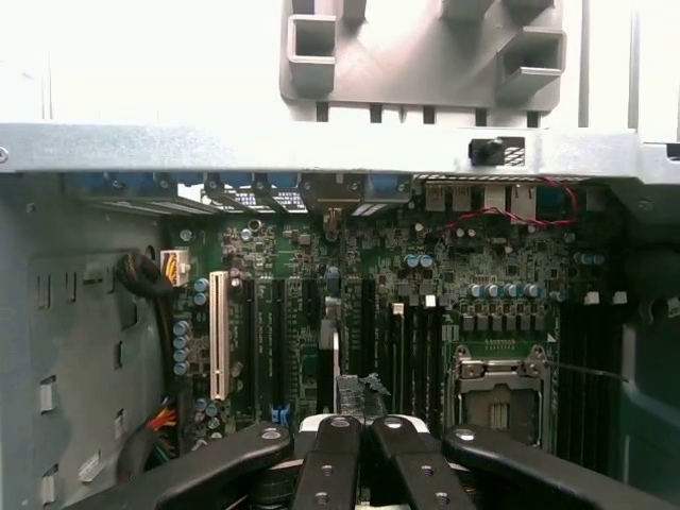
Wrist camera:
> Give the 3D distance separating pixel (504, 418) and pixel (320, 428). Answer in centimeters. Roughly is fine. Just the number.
24
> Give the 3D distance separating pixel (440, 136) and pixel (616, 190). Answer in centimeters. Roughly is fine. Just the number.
17
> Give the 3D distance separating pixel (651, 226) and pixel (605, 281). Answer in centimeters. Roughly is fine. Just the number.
5
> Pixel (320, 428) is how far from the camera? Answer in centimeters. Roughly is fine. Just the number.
11
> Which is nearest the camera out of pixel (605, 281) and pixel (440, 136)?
pixel (440, 136)
